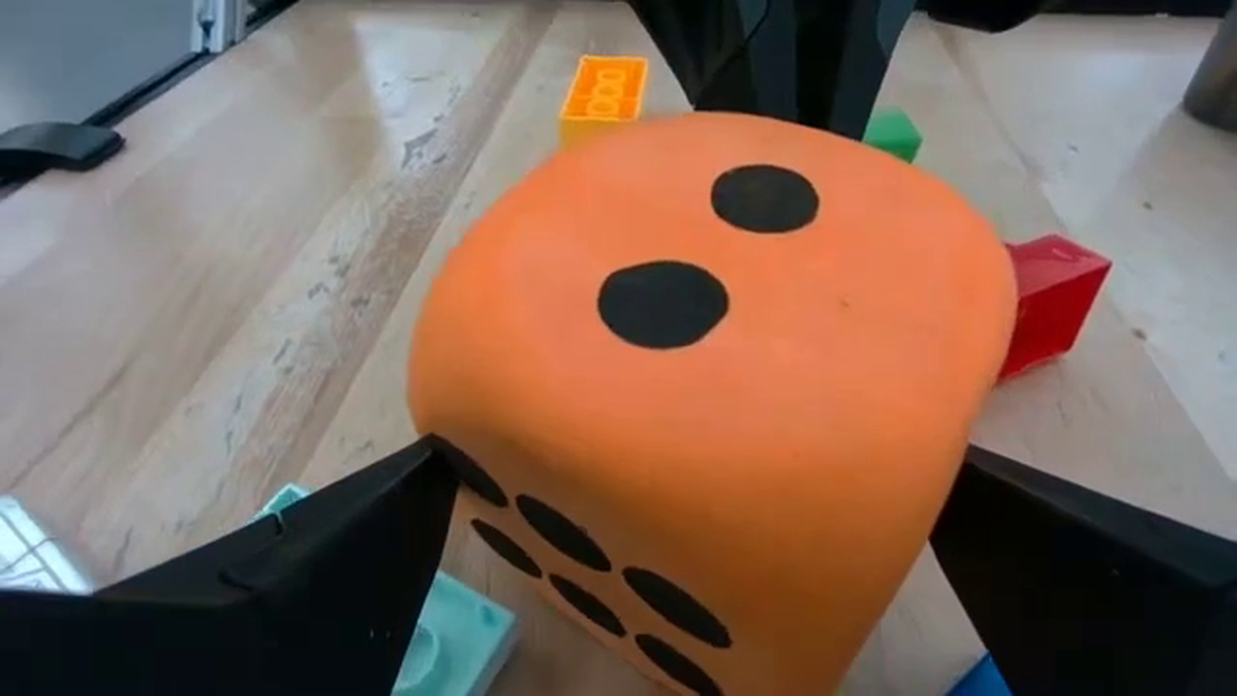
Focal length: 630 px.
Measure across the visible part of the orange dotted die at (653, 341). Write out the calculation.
Real span ≈ 6.9 cm
Edges: (470, 230), (935, 513)
Apparent span = sqrt((935 - 470)^2 + (513 - 230)^2) = 544 px
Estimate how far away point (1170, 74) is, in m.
0.33
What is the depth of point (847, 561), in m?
0.07
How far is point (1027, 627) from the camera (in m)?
0.08
